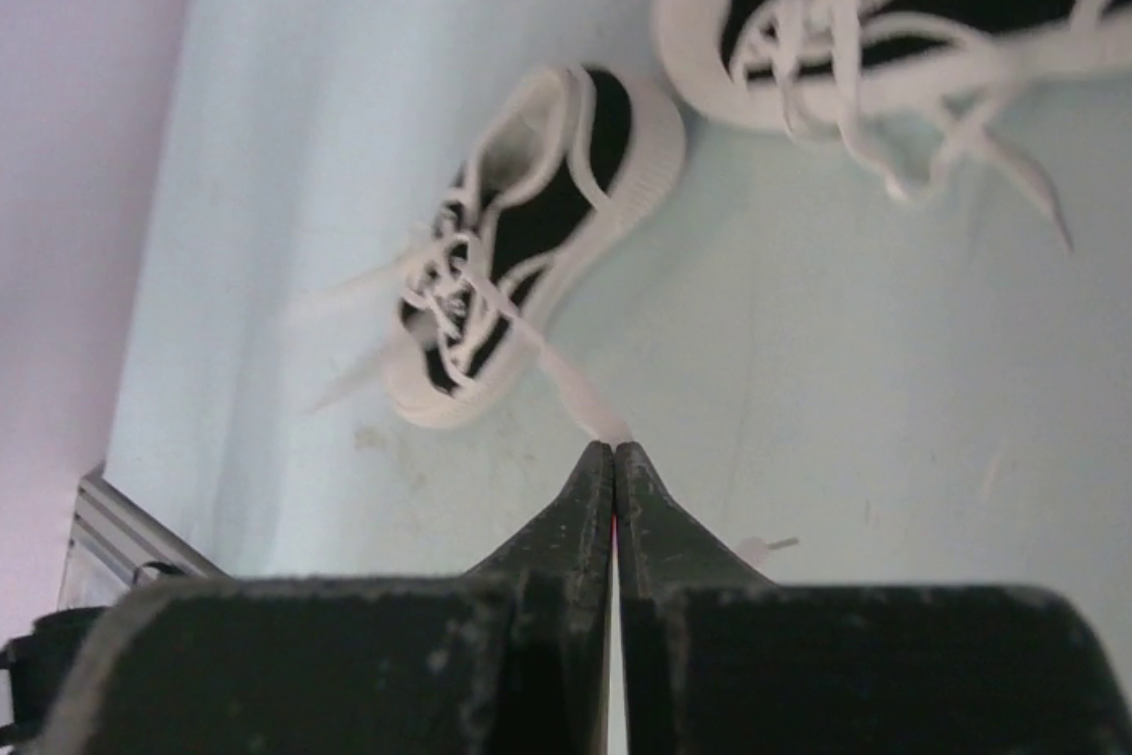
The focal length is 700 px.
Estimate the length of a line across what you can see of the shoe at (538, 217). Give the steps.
True size ~ 22.0 cm
Endpoints: (447, 425), (604, 70)
Size in the image = sqrt((604 - 447)**2 + (425 - 70)**2) = 388 px
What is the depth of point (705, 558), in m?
0.083
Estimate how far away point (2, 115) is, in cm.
62.2
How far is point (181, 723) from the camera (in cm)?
3.0
